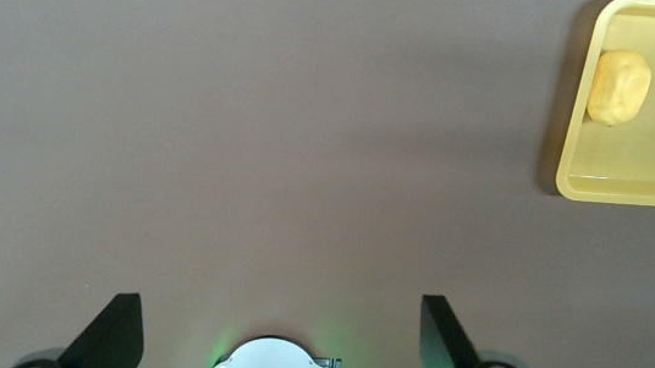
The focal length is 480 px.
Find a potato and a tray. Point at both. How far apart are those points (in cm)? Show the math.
Potato: at (621, 80), depth ~ 54.6 cm
Tray: at (640, 160), depth ~ 61.5 cm
Difference in the image plane ~ 11.9 cm
Depth difference = 61.5 - 54.6 = 6.9 cm
Distance = sqrt(difference in the image plane**2 + depth difference**2) = sqrt(11.9**2 + 6.9**2) = 13.8 cm
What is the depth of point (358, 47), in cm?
58.4
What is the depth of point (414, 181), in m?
0.63
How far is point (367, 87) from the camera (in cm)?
59.9
